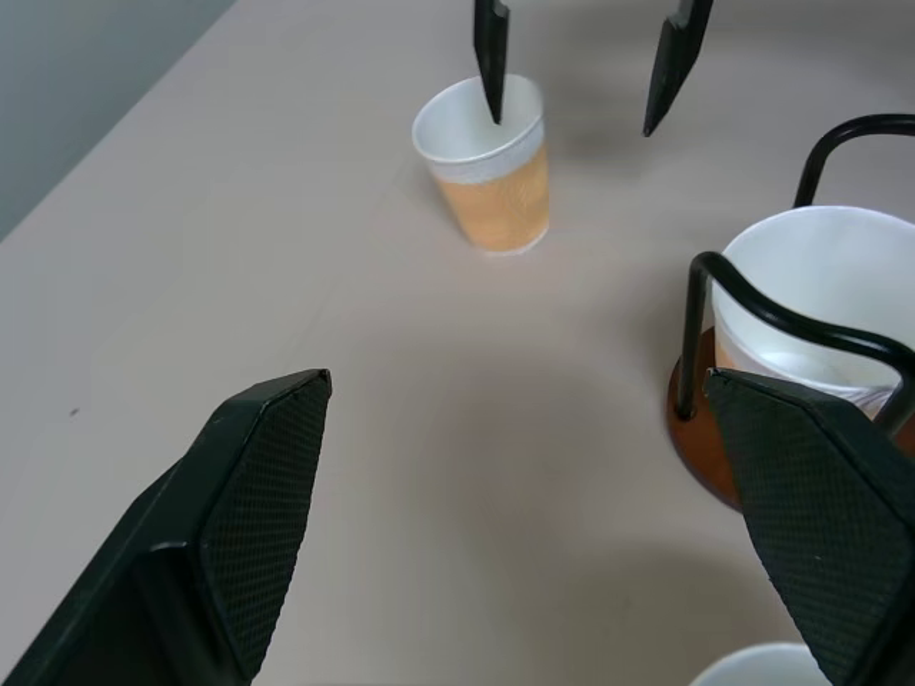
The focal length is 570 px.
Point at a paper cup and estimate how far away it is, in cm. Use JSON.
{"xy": [488, 165], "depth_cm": 28.6}
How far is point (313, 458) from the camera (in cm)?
9.4
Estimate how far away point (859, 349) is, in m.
0.14
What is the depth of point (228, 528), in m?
0.06
